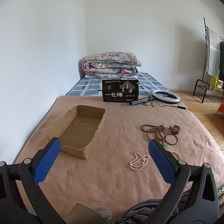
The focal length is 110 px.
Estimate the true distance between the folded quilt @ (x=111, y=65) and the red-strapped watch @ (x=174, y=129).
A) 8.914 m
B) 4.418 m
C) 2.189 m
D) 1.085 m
D
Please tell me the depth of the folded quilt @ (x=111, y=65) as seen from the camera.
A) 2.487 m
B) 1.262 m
B
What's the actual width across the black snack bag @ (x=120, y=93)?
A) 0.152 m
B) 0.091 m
A
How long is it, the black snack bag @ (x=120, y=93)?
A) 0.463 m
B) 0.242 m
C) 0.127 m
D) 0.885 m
B
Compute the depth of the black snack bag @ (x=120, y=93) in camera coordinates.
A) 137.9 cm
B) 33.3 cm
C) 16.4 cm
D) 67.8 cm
D
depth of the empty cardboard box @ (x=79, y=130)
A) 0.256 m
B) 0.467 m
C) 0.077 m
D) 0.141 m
B
